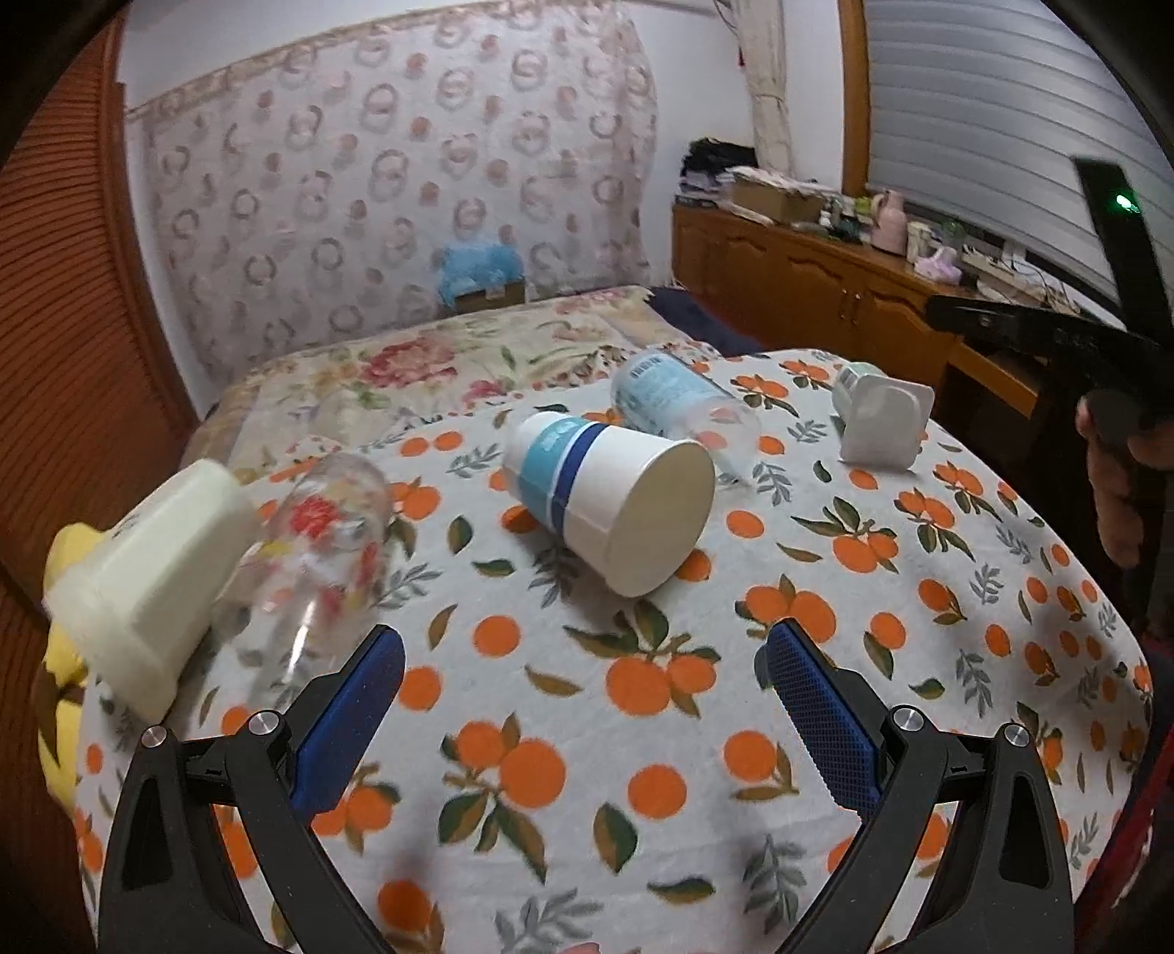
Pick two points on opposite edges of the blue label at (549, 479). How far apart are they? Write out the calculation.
Physical span ≈ 4.9 cm
Edge pixels: (535, 516), (575, 417)
Span in pixels = √((575 - 535)² + (516 - 417)²) = 107 px
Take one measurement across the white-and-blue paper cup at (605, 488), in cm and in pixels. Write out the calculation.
Physical span ≈ 5.9 cm
Edge pixels: (590, 565), (618, 427)
Span in pixels = √((618 - 590)² + (565 - 427)²) = 141 px
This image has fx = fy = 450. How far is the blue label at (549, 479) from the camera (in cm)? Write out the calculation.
Distance = focal length · physical span / span in pixels = 450 · 4.9 / 107 = 20.6 cm
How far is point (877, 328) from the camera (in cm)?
111.8
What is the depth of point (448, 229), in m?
1.642
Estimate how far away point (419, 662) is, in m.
0.178
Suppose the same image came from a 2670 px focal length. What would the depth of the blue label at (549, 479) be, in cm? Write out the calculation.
Distance = focal length · physical span / span in pixels = 2670 · 4.9 / 107 = 122.3 cm
